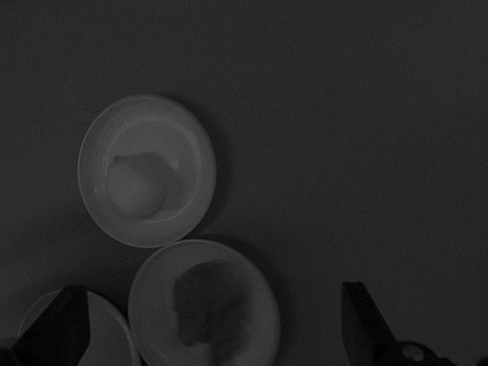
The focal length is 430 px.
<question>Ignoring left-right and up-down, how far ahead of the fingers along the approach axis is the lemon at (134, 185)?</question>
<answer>About 358 millimetres</answer>
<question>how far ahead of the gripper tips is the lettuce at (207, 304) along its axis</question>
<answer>About 356 millimetres</answer>
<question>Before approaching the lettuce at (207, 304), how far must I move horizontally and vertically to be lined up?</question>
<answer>Left by 33 millimetres / down by 199 millimetres</answer>
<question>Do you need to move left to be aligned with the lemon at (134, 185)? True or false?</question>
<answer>True</answer>
